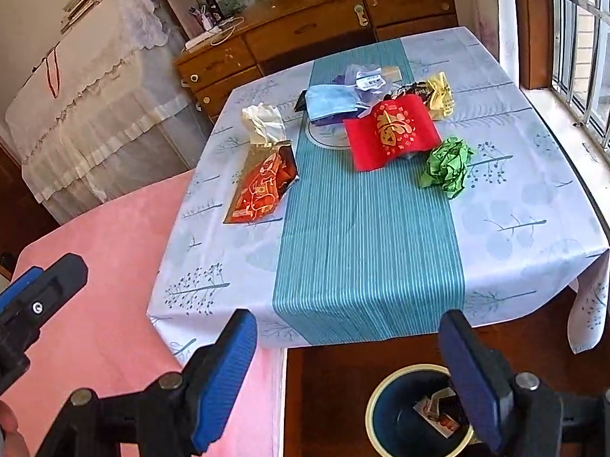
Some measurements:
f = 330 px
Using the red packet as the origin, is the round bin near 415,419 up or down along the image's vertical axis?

Down.

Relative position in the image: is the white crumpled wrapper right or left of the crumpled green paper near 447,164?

Left.

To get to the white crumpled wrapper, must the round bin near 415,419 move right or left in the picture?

Left.

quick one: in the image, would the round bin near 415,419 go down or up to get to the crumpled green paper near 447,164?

Up.

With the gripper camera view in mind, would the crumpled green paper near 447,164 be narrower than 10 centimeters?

Yes.

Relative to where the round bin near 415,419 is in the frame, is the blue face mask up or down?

Up.

